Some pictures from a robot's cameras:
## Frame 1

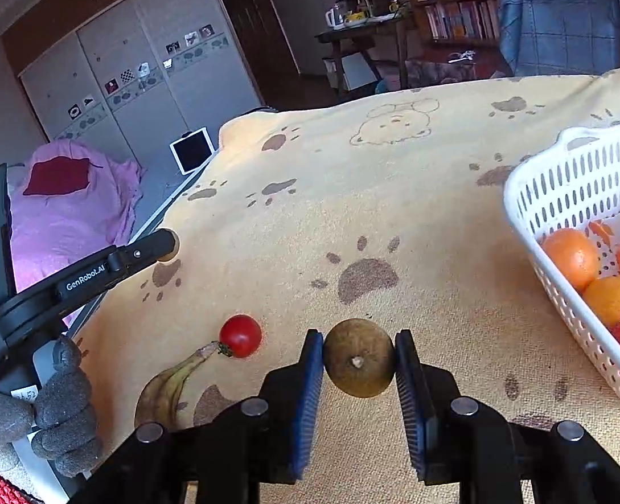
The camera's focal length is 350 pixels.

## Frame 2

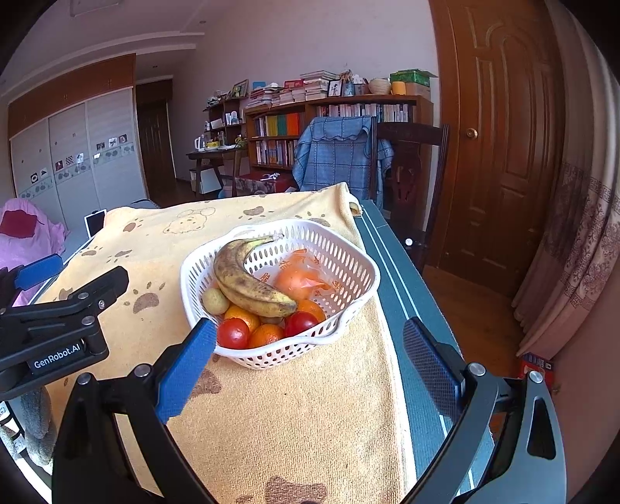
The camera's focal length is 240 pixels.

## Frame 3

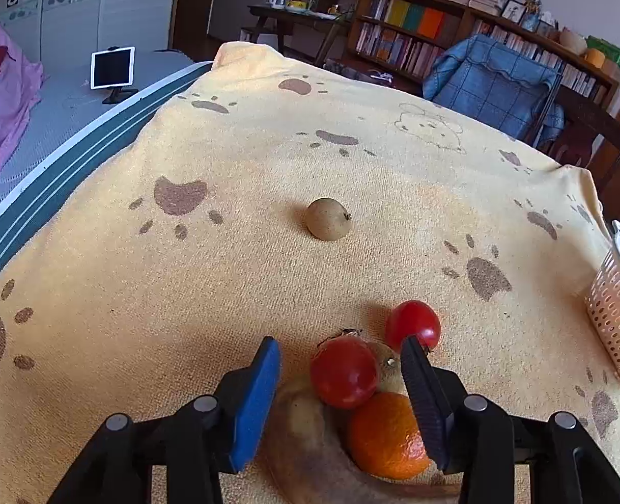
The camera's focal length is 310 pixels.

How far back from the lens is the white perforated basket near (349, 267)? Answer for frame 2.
9.4 in

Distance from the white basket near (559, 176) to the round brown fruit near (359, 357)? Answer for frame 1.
6.2 in

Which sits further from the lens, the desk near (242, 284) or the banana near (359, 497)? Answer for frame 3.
the desk

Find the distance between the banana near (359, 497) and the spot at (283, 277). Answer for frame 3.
4.7 in

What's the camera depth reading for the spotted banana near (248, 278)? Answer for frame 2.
8.0 in

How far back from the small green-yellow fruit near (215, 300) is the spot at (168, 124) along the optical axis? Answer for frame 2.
159.5 in

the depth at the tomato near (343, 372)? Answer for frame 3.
4.2 in

